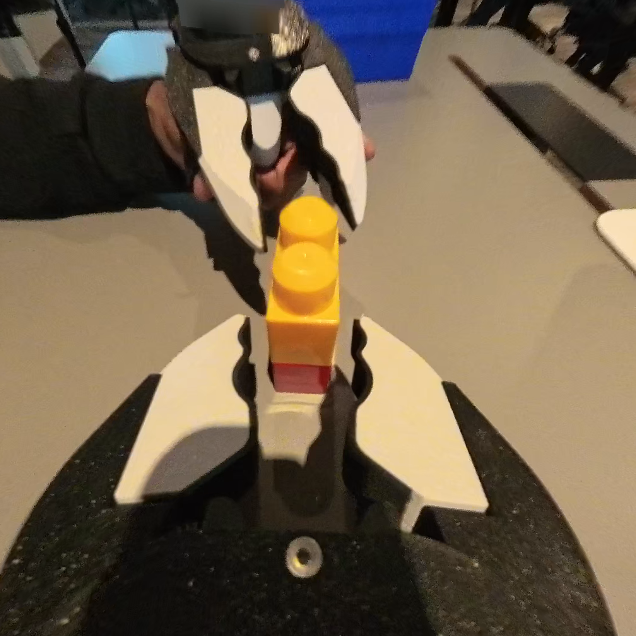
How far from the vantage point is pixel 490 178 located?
35.1cm

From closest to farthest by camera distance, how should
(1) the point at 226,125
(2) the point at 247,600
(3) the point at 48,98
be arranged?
(2) the point at 247,600
(1) the point at 226,125
(3) the point at 48,98

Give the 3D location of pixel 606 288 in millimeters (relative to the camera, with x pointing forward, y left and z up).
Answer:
(262, -226, 21)

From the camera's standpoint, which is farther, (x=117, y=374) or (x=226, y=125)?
(x=117, y=374)

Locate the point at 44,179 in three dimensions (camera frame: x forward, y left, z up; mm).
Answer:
(247, 221, 110)

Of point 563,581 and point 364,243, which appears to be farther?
point 364,243

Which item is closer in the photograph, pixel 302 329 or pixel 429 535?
pixel 429 535

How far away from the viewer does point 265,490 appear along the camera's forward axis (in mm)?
157

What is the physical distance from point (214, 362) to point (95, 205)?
270 mm

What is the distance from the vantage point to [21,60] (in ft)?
7.639

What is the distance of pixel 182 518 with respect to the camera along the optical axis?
0.060m

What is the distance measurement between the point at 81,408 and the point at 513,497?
0.215 m

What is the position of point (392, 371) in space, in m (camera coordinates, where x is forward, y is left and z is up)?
(0.093, -0.022, -0.016)

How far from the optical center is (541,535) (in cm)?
5.5

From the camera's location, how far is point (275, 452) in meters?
0.169

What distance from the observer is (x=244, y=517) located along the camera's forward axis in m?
0.149

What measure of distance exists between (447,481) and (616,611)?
6.47 inches

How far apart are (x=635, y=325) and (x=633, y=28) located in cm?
258.4

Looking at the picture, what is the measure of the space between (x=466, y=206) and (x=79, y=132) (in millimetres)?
337

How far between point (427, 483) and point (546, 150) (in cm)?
48.0

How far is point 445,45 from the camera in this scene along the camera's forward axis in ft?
2.006

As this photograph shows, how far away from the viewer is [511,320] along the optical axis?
0.777ft

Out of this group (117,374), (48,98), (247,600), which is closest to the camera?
(247,600)
